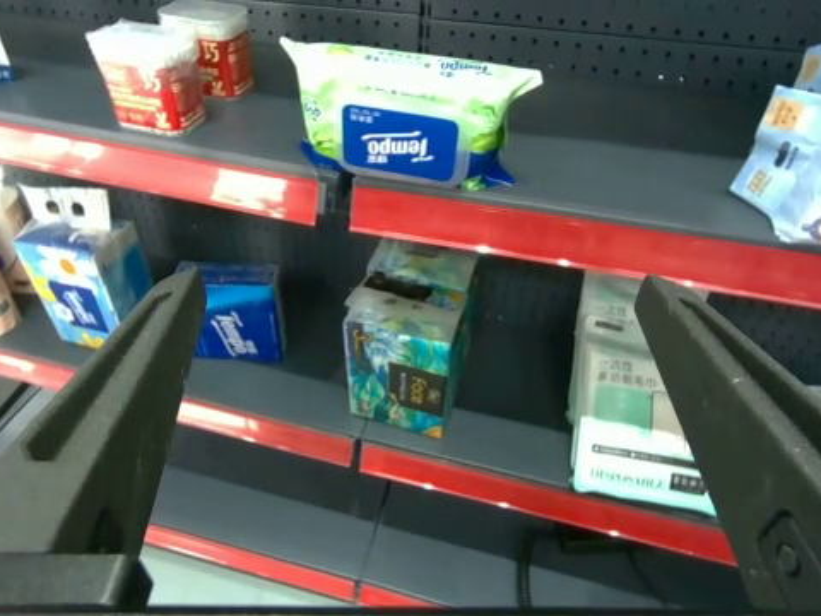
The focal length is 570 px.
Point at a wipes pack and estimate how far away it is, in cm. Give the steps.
Location: (404, 110)
Edges: (396, 178), (412, 54)
Apparent size = sqrt((412 - 396)**2 + (178 - 54)**2) = 125 px
Actual size ~ 9.6 cm
Depth = focal length * actual size / apparent size = 570 * 9.6 / 125 = 43.8 cm
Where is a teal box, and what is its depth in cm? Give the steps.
Location: (84, 264)
Edges: (39, 296), (141, 248)
Apparent size = sqrt((141 - 39)**2 + (296 - 248)**2) = 113 px
Actual size ~ 16.3 cm
Depth = focal length * actual size / apparent size = 570 * 16.3 / 113 = 82.2 cm
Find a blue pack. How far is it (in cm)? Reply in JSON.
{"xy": [243, 317], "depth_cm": 80.1}
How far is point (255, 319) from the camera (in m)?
0.80
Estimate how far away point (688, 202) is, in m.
0.47
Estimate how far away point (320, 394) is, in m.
0.82
